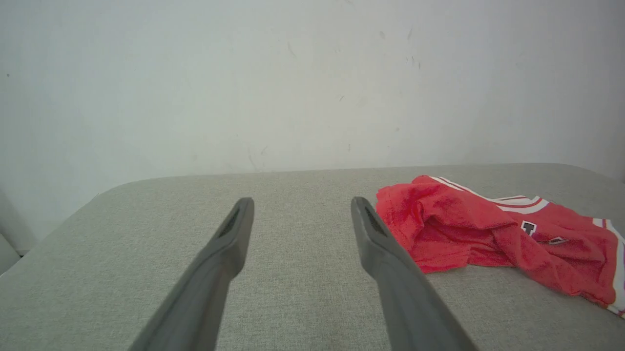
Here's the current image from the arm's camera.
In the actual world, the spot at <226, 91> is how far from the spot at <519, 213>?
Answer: Around 58.6 cm.
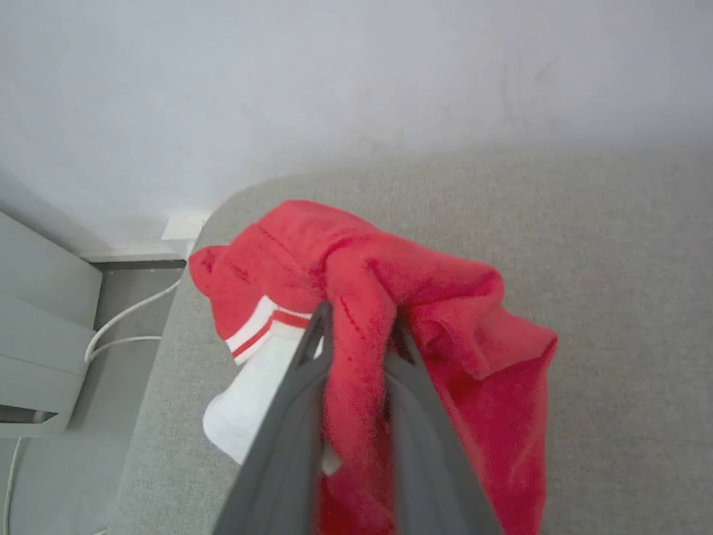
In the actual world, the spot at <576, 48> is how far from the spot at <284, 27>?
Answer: Around 27.6 cm.
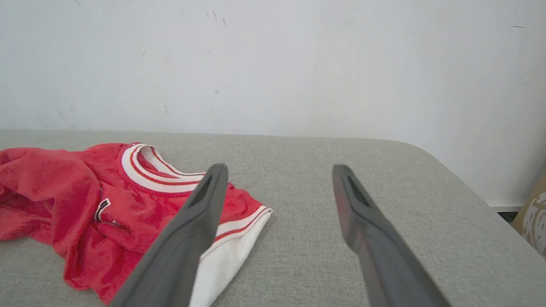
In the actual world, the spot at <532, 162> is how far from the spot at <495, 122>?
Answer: Around 20.3 cm.
